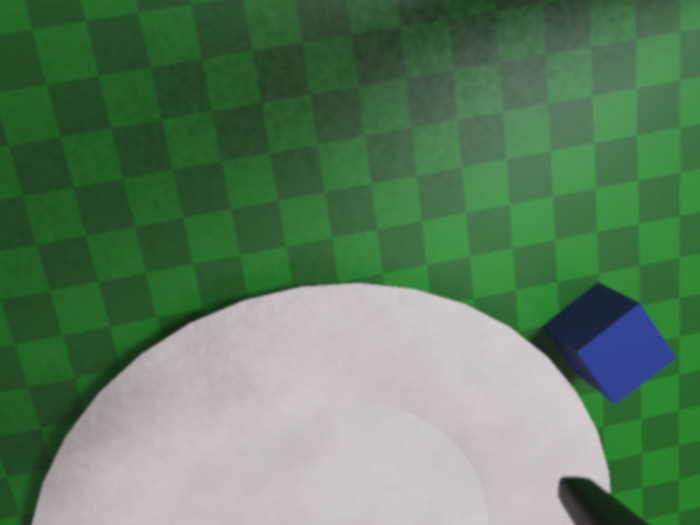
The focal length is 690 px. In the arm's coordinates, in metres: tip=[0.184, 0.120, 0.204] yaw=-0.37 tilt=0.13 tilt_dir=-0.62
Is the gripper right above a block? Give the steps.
Block: at (610, 341)
Going straight down, the gripper lands at: (225, 248)
Offset right in the picture ≈ 0.154 m
Offset up in the picture ≈ -0.039 m
Picture right, in the arm's axes = (cos(yaw), sin(yaw)) = (cos(-0.37), sin(-0.37)) = (0.932, -0.362)
Picture up, in the arm's axes = (-sin(yaw), cos(yaw)) = (0.362, 0.932)
Move = offset right × picture right + offset up × picture up = 0.154 × (0.932, -0.362) + (-0.039) × (0.362, 0.932) = (0.129, -0.092) m
Target = tip + move = (0.184, 0.120) + (0.129, -0.092) = (0.313, 0.028) m
Length of the move = √(0.129² + (-0.092)²) = 0.158 m
Lined up (within 0.02 m)? 0.158 ≥ 0.02, so no
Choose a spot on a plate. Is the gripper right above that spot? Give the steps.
Plate: at (322, 481)
Going straight down, the gripper lands at: (225, 248)
Offset right in the picture ≈ 0.040 m
Offset up in the picture ≈ -0.110 m
Picture right, in the arm's axes = (cos(yaw), sin(yaw)) = (cos(-0.37), sin(-0.37)) = (0.932, -0.362)
Picture up, in the arm's axes = (-sin(yaw), cos(yaw)) = (0.362, 0.932)
Move = offset right × picture right + offset up × picture up = 0.040 × (0.932, -0.362) + (-0.110) × (0.362, 0.932) = (-0.003, -0.117) m
Target = tip + move = (0.184, 0.120) + (-0.003, -0.117) = (0.181, 0.003) m
Length of the move = √((-0.003)² + (-0.117)²) = 0.117 m
Lined up (within 0.02 m)? 0.117 ≥ 0.02, so no
